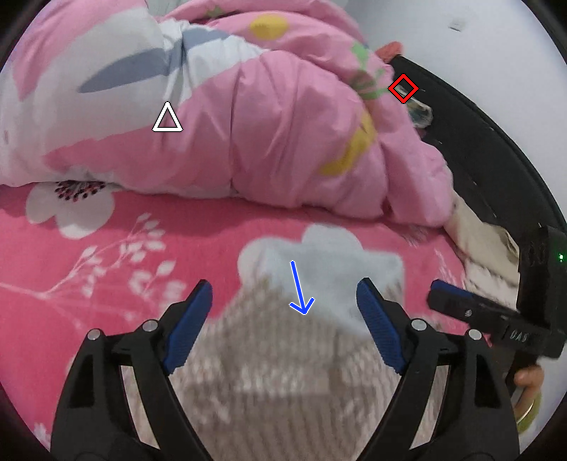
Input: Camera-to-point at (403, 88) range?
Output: Approximately 916 mm
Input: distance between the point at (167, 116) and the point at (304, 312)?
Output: Approximately 199 mm
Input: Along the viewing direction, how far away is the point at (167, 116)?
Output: Approximately 153 mm
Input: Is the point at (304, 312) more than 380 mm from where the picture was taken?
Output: No
